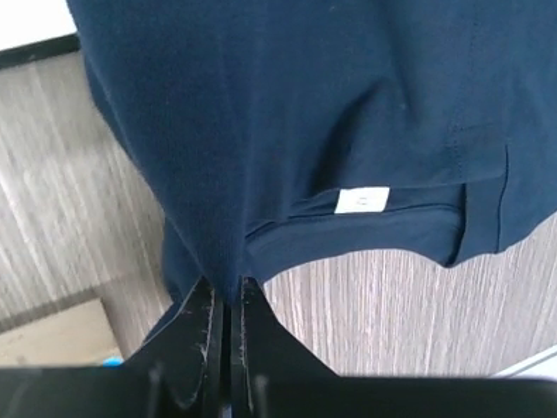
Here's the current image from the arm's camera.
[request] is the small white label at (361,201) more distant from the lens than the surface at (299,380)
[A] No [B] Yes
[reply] [B]
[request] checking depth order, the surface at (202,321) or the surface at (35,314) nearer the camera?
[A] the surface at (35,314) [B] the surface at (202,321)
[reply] [B]
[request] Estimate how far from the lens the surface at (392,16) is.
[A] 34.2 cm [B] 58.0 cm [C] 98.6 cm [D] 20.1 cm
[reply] [D]
